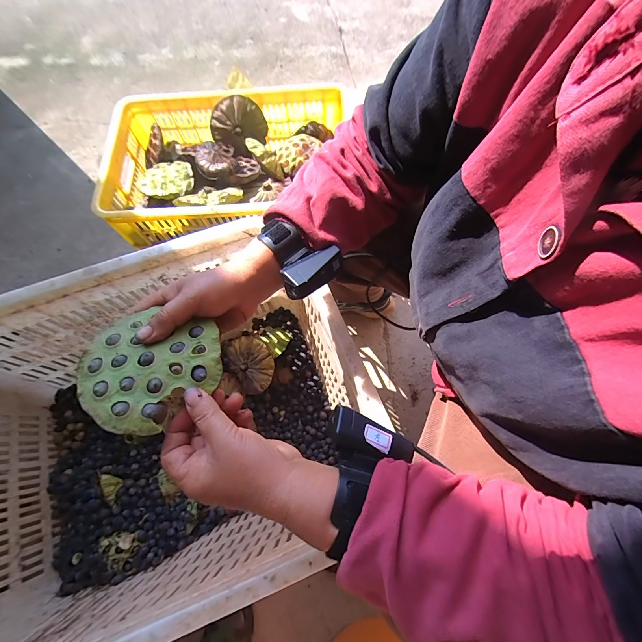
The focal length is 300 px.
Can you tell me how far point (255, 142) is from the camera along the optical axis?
687mm

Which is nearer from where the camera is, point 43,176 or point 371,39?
point 43,176

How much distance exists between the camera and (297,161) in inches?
29.03

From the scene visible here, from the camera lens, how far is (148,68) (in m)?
1.23

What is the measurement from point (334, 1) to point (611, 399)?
198.0cm

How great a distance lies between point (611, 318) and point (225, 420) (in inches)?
10.34

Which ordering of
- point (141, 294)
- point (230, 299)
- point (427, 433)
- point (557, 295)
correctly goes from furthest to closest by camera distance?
1. point (141, 294)
2. point (427, 433)
3. point (230, 299)
4. point (557, 295)

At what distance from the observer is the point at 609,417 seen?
15.8cm

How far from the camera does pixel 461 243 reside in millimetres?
248

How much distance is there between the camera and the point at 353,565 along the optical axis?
7.47 inches

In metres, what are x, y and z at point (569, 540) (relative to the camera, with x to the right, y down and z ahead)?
(0.155, 0.137, 0.186)

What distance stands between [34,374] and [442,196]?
2.702 feet

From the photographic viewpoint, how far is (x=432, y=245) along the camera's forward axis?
0.27 meters

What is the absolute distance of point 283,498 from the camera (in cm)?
21.1

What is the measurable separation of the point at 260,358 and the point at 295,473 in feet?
1.54

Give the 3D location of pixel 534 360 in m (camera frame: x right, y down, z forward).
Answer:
(0.148, 0.027, 0.207)

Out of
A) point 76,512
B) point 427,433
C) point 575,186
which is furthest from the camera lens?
point 76,512

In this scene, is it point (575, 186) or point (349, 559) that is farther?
point (349, 559)

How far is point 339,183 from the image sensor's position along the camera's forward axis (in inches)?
12.60

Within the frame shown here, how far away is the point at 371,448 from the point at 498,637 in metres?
0.12

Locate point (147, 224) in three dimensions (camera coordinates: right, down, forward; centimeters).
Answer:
(-37.2, -20.7, 63.9)

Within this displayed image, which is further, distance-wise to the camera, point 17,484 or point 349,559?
point 17,484

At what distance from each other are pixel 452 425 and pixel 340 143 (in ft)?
1.13
